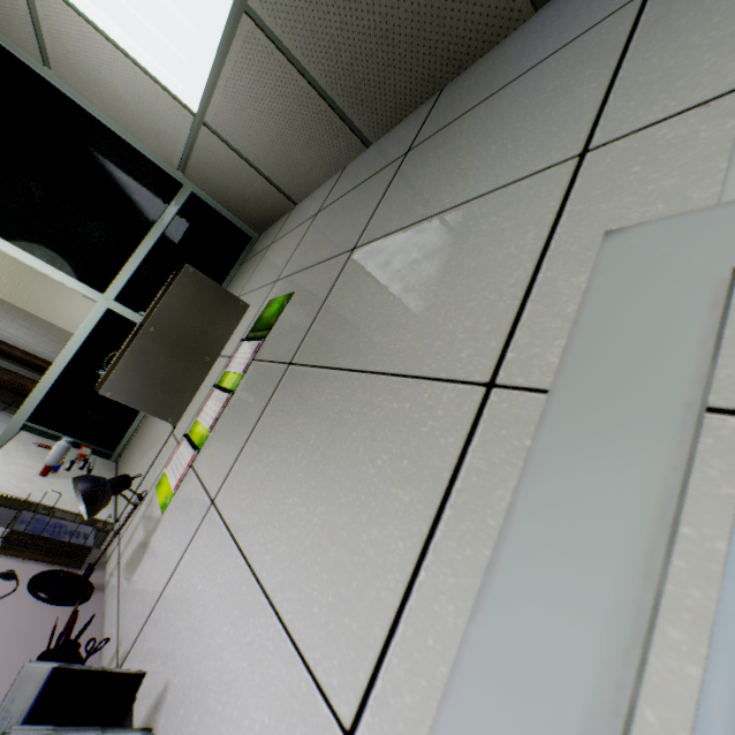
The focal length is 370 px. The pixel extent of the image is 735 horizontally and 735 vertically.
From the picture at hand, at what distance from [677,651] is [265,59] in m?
2.44

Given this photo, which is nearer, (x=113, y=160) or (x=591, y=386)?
(x=591, y=386)

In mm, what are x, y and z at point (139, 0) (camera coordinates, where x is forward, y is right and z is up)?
(1836, -1132, 1828)

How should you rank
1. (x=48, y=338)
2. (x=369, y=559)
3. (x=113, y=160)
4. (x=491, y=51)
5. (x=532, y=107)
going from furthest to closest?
(x=48, y=338), (x=113, y=160), (x=491, y=51), (x=532, y=107), (x=369, y=559)

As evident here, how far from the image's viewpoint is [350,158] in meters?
2.16

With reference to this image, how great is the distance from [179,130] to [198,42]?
0.90 metres

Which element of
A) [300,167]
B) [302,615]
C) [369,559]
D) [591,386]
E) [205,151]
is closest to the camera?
[591,386]

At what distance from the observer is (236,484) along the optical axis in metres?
1.06

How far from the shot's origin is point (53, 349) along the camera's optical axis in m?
6.92

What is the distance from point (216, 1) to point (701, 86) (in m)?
2.04

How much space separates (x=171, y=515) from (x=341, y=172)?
2.03 metres

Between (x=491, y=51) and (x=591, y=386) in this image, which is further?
(x=491, y=51)

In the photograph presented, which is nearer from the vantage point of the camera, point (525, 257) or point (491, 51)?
point (525, 257)

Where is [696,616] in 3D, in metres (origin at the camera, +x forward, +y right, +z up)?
(0.29, 0.26, -0.20)

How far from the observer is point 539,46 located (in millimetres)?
1063

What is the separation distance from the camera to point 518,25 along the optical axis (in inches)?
49.7

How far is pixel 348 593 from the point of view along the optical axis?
564mm

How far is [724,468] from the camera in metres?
0.33

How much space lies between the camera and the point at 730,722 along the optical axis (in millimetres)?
260

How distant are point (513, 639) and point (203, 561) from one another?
87 centimetres

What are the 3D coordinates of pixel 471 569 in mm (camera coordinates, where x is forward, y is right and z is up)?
(445, 126, -244)

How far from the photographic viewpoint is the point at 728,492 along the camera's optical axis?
1.04ft

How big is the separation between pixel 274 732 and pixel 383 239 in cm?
117
